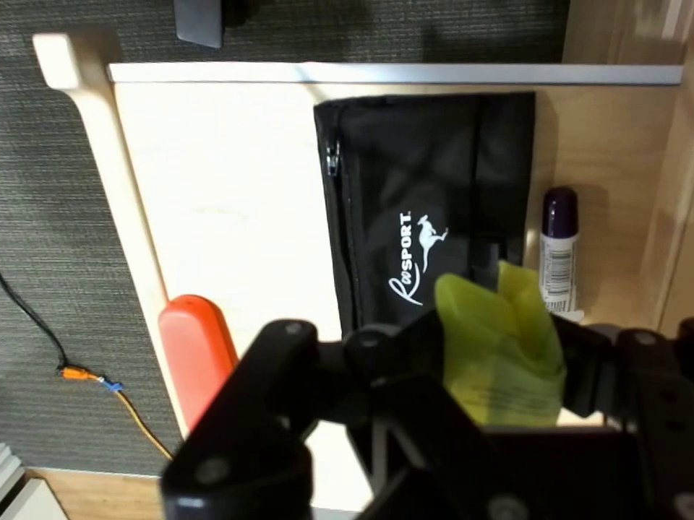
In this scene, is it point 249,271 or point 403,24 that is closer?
point 249,271

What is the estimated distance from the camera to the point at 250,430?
3.73 inches

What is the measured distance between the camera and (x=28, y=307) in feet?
4.650

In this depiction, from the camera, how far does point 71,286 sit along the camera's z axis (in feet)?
4.433

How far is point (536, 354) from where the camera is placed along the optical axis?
5.38 inches

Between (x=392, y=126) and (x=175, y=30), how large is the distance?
2.838 ft

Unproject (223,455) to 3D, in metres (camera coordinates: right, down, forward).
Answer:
(-0.020, 0.032, 0.089)

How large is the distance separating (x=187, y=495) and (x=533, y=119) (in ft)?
0.718

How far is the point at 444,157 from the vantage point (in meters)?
0.259

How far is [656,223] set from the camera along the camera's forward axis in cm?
20.6

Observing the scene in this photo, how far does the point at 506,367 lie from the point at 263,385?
64 mm

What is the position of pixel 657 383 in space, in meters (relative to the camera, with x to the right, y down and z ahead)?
(0.059, 0.023, 0.097)

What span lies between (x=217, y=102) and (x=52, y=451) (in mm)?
1805

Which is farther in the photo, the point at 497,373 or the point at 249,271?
the point at 249,271

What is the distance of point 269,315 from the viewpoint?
0.339 m

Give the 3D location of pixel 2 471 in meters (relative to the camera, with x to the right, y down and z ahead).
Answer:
(-1.122, 0.695, 1.807)

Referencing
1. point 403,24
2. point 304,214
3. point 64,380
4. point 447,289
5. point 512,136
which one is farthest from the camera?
point 64,380

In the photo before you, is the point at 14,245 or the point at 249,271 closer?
the point at 249,271

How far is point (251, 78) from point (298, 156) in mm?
44

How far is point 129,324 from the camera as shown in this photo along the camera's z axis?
1387mm

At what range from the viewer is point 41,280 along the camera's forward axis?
1.360 meters

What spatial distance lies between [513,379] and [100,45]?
0.842 ft

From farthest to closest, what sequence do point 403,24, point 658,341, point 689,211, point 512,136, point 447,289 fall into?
1. point 403,24
2. point 512,136
3. point 689,211
4. point 447,289
5. point 658,341
